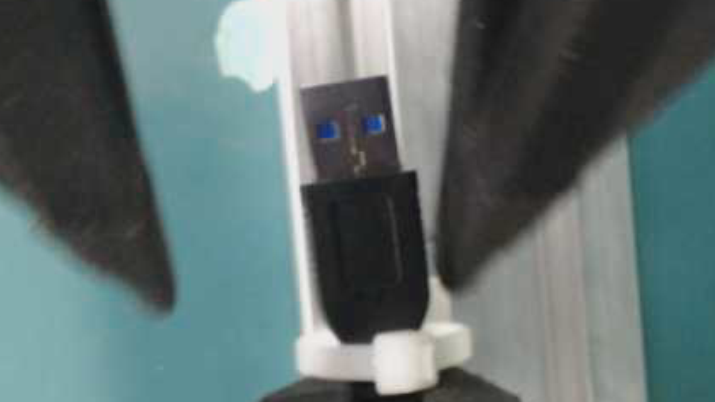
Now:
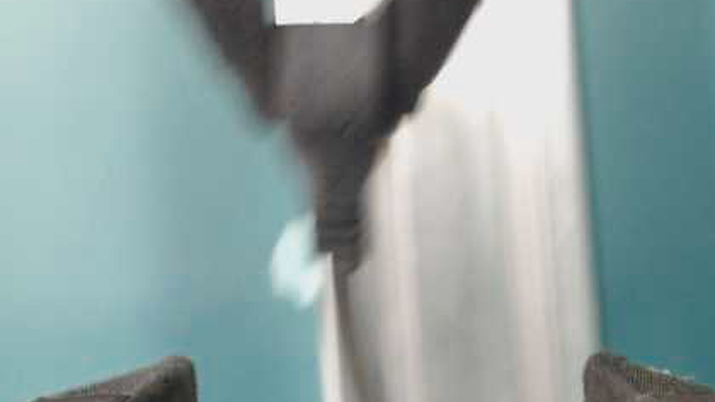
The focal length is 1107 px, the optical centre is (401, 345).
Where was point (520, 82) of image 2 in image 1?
out of view
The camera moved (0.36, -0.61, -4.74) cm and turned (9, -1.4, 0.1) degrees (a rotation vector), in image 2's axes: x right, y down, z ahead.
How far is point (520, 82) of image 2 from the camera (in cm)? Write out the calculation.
Same point in image 1: out of view, so can't triangulate
Estimated depth ≈ 25.6 cm
